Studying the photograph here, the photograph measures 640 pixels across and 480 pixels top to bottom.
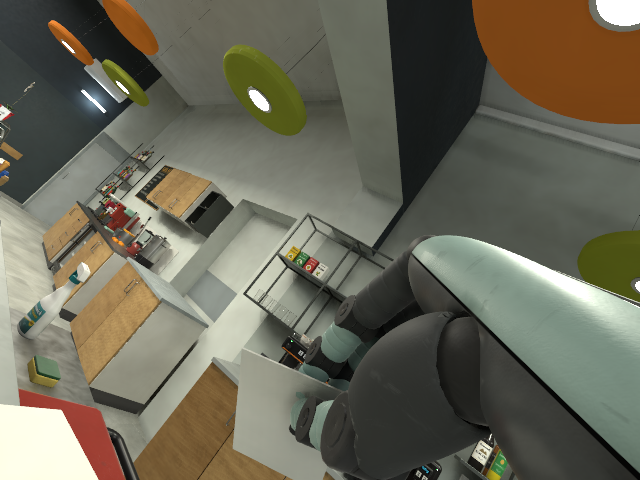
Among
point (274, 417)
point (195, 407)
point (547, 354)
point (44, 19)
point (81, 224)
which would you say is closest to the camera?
point (547, 354)

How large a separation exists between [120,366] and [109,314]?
0.59m

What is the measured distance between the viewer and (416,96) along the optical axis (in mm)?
2207

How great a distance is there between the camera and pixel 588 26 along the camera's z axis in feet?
3.46

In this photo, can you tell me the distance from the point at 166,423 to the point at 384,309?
246.9cm

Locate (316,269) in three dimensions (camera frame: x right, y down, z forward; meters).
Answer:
(-0.028, 0.238, 2.745)

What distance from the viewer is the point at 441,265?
3.73 inches

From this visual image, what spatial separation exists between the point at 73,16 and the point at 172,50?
2165 millimetres

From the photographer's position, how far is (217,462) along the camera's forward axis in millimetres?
1944

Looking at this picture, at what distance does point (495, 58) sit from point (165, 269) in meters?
4.08

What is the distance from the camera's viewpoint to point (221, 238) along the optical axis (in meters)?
4.32

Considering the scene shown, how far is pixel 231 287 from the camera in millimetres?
3856

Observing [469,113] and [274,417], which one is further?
[469,113]

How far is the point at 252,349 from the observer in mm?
2805

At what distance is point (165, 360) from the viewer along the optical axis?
3.04 meters

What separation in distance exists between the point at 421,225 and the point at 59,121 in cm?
788.7

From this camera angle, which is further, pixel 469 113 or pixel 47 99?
pixel 47 99

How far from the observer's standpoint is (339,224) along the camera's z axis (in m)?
2.99

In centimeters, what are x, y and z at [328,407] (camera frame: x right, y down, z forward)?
(0.3, 5.8, 11.7)

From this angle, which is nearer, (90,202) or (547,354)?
(547,354)

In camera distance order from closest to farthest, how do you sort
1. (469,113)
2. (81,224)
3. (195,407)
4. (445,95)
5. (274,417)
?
(274,417) < (195,407) < (445,95) < (469,113) < (81,224)

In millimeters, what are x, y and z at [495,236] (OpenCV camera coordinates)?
(1429, -29, 2769)

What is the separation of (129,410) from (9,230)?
13.613 ft
